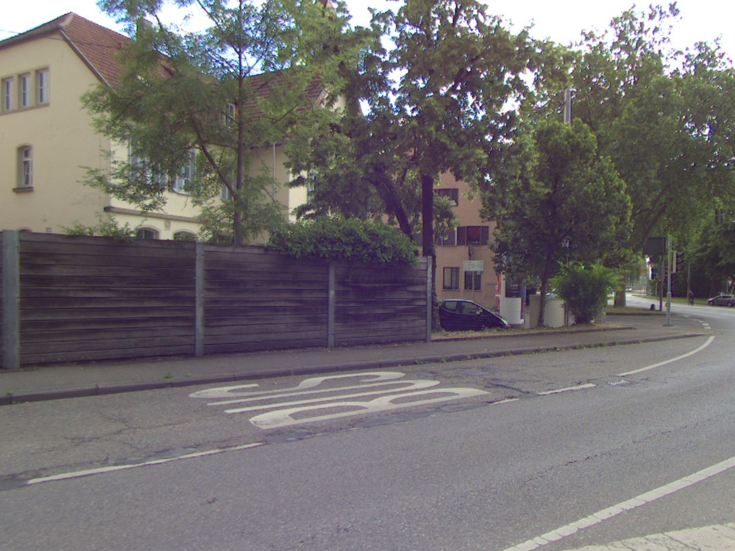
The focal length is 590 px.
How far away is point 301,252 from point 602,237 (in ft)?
38.3

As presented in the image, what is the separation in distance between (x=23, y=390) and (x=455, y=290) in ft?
125

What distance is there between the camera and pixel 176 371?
29.1 feet

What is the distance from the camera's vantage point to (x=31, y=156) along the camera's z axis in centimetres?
2352

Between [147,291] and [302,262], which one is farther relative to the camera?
[302,262]

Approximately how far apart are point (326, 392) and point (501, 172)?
37.4ft

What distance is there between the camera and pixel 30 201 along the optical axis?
2362 centimetres

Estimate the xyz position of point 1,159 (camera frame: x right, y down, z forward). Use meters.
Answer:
(-15.22, -4.63, 24.43)

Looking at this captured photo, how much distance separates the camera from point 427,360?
11.5 metres

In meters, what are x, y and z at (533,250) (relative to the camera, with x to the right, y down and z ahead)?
(5.65, -0.81, 19.95)

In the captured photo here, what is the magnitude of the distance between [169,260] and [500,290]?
19.9 metres

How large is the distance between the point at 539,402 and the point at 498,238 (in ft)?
44.8

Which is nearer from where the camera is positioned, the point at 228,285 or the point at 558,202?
the point at 228,285

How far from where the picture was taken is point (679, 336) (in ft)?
59.5

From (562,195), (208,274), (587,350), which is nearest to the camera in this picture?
(208,274)

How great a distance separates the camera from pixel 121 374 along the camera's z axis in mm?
8608

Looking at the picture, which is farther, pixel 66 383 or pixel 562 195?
pixel 562 195

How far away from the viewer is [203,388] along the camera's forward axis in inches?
327

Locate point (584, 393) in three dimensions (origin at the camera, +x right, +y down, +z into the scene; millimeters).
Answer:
(3294, 1726, 8847)

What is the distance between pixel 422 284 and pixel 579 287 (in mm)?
9331

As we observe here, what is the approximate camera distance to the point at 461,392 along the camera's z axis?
8556 mm

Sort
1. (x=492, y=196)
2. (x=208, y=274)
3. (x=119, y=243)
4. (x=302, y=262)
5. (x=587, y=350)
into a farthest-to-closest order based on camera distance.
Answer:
(x=492, y=196) > (x=587, y=350) > (x=302, y=262) > (x=208, y=274) > (x=119, y=243)

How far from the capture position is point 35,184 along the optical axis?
23.5 metres
